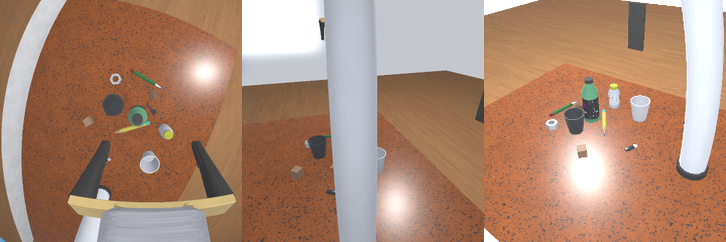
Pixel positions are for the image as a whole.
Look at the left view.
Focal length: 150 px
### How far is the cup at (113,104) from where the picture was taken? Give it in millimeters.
Roughly 556 millimeters

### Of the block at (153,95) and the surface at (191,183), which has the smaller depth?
The block at (153,95)

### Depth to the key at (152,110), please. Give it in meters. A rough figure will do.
Roughly 0.54 meters

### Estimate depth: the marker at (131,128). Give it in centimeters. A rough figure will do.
Roughly 55 centimeters

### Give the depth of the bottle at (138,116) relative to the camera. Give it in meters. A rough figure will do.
Roughly 0.38 meters

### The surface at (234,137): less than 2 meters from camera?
Yes

